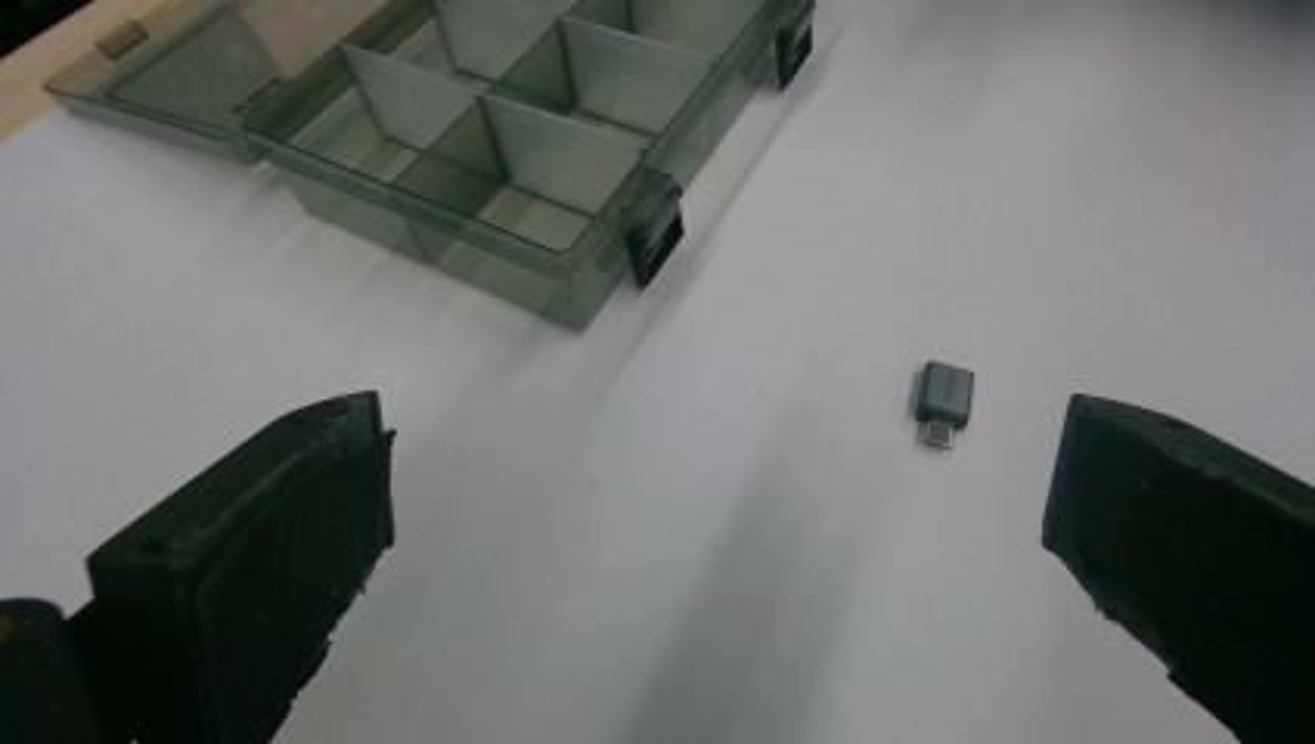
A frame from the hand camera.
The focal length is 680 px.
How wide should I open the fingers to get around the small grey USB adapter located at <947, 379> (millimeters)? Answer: 14mm
